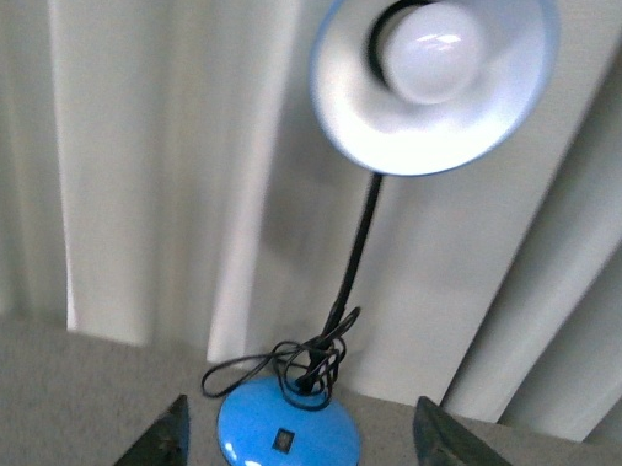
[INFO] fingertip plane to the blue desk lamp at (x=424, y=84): 202 mm
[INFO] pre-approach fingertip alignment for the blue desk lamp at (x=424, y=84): right by 82 mm, up by 38 mm
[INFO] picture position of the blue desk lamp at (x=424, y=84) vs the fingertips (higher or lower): higher
